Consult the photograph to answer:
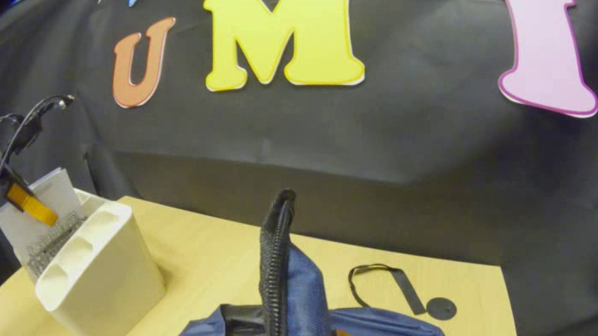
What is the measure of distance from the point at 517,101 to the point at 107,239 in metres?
0.64

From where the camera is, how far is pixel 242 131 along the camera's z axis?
56.7cm

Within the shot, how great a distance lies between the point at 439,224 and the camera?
44.4 cm

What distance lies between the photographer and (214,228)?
2.069 ft

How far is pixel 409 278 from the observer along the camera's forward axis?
1.434 ft

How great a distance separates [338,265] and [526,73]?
513mm

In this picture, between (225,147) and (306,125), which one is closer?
(306,125)

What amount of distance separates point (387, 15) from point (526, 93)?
257 mm

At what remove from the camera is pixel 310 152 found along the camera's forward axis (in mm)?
505

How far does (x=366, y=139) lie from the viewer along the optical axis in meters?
0.45

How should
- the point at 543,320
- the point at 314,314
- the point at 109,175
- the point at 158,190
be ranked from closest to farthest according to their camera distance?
the point at 314,314
the point at 543,320
the point at 158,190
the point at 109,175

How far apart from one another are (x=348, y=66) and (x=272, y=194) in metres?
0.33

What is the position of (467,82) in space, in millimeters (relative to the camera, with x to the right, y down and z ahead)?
(245, -161, 338)

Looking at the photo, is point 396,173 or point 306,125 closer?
point 396,173

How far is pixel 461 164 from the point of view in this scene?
15.03 inches

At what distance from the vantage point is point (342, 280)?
451 mm

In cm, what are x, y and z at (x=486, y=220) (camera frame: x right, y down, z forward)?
(33.6, 9.4, 39.8)
